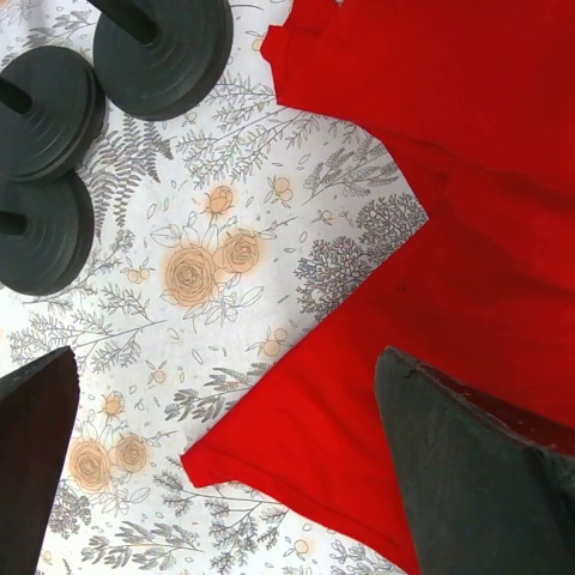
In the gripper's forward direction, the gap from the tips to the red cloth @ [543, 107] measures 10.8 cm.
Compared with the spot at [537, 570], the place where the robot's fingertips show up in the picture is higher.
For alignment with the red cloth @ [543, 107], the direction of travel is right.
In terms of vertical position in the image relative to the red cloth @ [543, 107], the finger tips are further down.
